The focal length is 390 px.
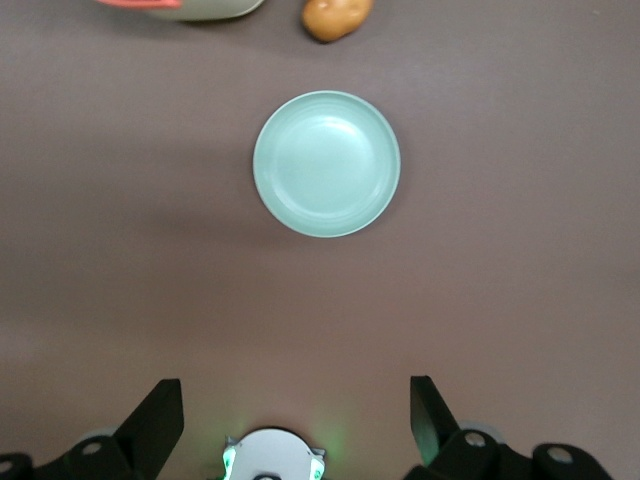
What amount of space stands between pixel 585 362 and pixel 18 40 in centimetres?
96.6

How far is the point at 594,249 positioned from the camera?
573mm

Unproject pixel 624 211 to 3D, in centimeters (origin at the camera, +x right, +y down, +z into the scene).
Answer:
(43.5, -4.2, 55.3)

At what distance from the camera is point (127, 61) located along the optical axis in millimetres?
505

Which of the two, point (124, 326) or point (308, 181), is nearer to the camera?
point (308, 181)

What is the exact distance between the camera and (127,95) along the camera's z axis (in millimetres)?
519

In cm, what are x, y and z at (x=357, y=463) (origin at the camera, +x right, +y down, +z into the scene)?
(6.2, 42.0, 72.1)

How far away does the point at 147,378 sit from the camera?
2.185 feet

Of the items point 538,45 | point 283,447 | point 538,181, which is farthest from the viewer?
point 283,447

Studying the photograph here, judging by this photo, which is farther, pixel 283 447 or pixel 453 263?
pixel 283 447

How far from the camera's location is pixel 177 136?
21.05 inches

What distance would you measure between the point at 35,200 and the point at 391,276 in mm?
547

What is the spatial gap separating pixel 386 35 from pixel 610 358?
622 mm

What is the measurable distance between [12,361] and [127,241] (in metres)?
0.328

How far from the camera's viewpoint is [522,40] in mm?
487

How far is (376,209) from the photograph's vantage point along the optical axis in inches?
21.40

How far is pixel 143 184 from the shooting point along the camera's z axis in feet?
1.828
